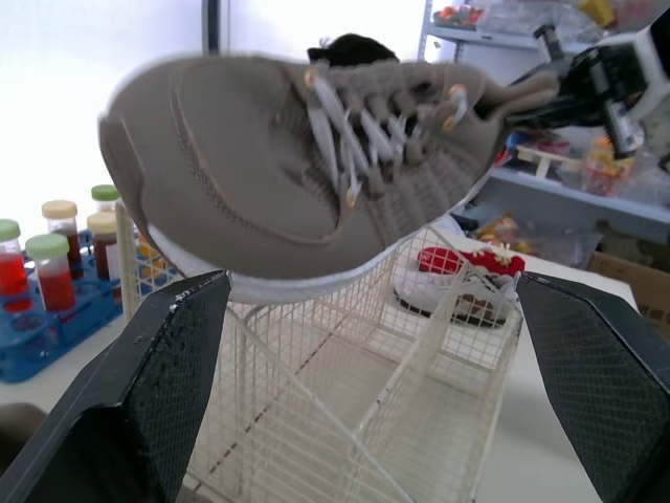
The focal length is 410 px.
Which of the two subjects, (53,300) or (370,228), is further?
(53,300)

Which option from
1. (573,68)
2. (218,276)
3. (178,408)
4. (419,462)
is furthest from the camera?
(419,462)

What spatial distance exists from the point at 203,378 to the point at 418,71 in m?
0.172

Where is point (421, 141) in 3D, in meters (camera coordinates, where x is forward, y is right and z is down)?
(0.194, 0.040, -0.052)

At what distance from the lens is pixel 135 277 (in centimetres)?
25.5

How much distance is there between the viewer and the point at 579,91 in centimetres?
27.2

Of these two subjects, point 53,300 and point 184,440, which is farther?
point 53,300

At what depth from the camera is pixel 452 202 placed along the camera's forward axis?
20.0 cm

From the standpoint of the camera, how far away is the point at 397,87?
191 millimetres

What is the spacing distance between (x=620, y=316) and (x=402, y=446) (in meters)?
0.345

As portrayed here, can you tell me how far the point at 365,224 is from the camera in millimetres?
179

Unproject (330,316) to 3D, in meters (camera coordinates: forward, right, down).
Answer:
(0.504, -0.008, 0.081)

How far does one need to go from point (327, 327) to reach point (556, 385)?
16.69 inches

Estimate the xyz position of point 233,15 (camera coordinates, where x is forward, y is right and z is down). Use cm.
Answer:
(97.5, -24.8, -56.6)

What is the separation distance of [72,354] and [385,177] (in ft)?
1.334

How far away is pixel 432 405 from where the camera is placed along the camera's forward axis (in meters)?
0.424

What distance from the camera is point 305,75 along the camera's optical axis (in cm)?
16.9

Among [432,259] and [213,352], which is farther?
[432,259]

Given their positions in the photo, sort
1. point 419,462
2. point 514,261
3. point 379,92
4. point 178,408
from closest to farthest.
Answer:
point 178,408 → point 379,92 → point 419,462 → point 514,261

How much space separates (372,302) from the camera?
513 millimetres

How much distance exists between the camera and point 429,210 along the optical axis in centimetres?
19.5

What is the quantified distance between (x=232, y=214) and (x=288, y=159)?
3.9cm

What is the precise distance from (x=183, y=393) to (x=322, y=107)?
0.133 metres
